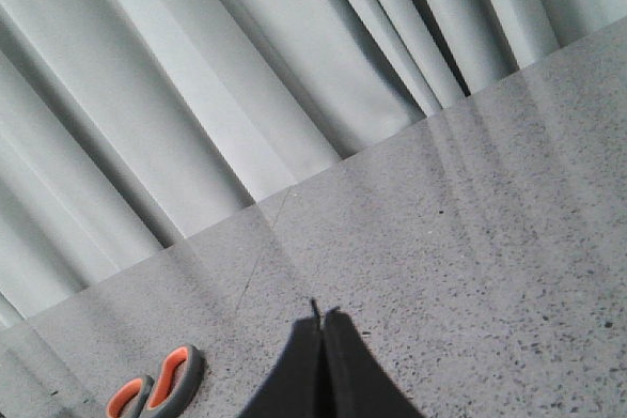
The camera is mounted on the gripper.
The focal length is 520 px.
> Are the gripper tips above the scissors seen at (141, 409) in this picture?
yes
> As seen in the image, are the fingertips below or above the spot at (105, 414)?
above
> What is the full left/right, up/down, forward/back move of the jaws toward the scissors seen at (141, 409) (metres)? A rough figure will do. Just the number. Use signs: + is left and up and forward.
[+0.12, -0.18, +0.19]
